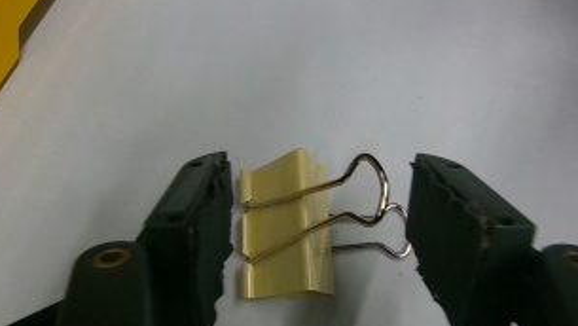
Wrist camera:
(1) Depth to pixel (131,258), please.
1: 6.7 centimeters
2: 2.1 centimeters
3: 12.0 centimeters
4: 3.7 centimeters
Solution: 1
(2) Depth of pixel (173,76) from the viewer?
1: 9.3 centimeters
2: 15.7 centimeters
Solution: 2
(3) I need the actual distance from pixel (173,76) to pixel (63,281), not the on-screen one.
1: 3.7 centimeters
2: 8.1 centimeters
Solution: 2
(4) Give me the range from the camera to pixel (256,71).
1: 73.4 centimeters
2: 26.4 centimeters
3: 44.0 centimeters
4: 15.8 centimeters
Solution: 4
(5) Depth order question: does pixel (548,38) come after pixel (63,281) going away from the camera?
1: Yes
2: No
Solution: 1
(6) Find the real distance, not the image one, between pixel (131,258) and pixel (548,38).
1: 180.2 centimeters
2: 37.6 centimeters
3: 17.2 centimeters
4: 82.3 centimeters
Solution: 3
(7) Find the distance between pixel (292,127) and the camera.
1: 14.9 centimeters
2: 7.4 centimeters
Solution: 1
